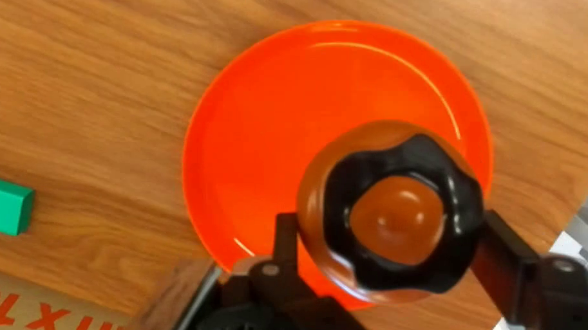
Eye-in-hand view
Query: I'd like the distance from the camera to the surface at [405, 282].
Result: Roughly 15.3 cm.
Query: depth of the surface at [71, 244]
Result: Roughly 32.6 cm.
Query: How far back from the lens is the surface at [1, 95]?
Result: Roughly 29.7 cm.
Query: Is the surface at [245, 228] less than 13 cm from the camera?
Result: No.
